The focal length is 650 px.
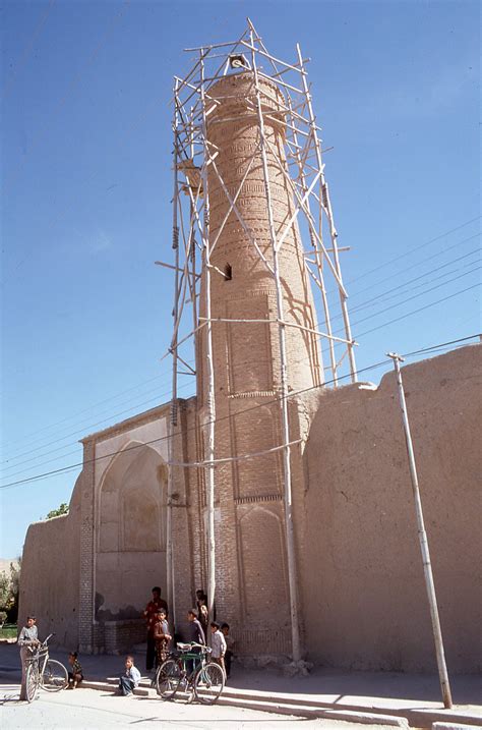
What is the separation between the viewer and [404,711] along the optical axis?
25.2ft

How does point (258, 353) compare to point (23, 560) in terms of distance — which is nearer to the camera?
point (258, 353)

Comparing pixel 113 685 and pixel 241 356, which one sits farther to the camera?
pixel 241 356

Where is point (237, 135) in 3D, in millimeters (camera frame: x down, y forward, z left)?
(-5573, 15797, 87)

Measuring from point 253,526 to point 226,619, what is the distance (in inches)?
70.1

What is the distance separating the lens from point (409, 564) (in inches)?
406

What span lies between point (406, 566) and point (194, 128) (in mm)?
11638

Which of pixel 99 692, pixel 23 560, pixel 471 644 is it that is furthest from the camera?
pixel 23 560

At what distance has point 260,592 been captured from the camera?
1218 centimetres

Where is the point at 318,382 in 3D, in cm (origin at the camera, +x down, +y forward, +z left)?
(39, 1463, -176)

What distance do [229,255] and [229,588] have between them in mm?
7284

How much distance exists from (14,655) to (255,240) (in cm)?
1276

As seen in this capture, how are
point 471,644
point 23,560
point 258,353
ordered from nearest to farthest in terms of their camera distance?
point 471,644, point 258,353, point 23,560

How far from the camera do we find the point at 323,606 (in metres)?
11.5

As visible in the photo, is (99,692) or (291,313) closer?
(99,692)

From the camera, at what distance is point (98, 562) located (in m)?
17.3

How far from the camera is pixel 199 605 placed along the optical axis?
39.9 feet

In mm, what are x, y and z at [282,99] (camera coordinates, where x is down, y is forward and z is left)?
(-6937, 16953, -1076)

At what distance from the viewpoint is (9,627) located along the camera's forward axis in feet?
89.6

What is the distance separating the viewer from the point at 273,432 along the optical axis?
516 inches

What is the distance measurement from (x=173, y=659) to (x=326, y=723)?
3.26m

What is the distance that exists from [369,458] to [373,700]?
4049mm

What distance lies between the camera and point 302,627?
11664 mm
